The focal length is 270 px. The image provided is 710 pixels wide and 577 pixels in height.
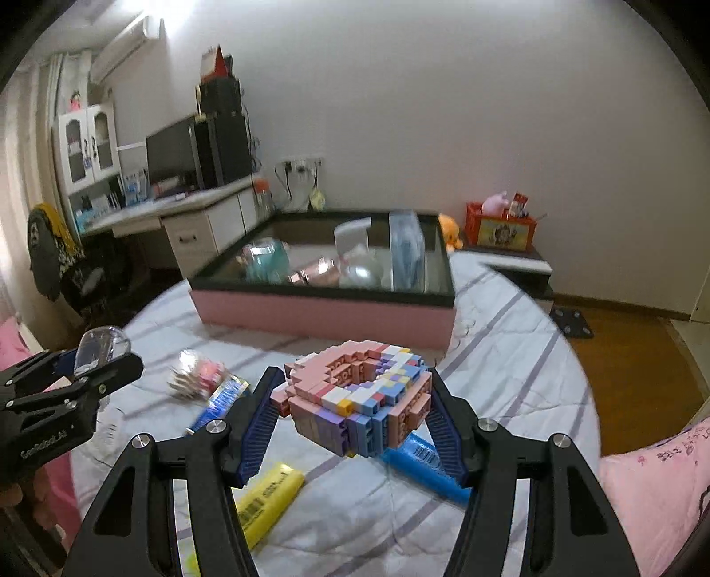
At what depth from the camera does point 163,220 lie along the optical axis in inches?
40.55

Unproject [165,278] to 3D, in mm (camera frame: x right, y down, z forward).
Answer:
(-1600, -228, 1991)

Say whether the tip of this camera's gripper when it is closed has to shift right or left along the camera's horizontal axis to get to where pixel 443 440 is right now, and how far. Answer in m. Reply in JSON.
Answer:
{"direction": "right", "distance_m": 0.031}

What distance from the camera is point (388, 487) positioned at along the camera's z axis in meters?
0.143

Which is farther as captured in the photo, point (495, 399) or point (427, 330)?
point (427, 330)

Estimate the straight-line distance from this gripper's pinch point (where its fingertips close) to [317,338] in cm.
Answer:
13.9

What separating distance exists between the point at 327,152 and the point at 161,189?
1233 millimetres

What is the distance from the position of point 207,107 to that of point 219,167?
334mm

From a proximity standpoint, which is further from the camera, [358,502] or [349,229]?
[349,229]

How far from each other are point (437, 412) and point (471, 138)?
1.380 m

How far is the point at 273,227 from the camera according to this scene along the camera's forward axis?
44.6 centimetres

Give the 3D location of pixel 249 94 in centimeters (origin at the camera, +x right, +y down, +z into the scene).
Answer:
(-54.2, -114.5, 109.3)

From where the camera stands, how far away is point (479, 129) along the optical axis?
3.287 ft

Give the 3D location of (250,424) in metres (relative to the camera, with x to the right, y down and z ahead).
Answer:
(-0.031, 0.037, 0.076)

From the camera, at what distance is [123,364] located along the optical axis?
0.121 meters

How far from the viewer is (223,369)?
216 mm

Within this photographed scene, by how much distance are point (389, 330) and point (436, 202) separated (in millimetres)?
1236

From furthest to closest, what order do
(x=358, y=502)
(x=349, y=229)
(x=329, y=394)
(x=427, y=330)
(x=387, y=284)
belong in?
(x=349, y=229)
(x=387, y=284)
(x=427, y=330)
(x=358, y=502)
(x=329, y=394)

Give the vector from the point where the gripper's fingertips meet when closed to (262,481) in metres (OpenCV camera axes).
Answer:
(-0.055, 0.075, 0.010)

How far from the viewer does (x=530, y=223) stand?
1012 mm

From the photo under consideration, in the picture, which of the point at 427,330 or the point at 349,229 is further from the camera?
the point at 349,229

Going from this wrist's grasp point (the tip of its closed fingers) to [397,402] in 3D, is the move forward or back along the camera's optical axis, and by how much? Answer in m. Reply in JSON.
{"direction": "back", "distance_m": 0.046}

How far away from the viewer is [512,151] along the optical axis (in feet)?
3.330

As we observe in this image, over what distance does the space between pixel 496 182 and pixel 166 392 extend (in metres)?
1.471

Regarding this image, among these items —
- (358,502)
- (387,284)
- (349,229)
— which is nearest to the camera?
(358,502)

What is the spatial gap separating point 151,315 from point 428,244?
42.1 cm

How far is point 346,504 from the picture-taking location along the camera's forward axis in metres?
0.134
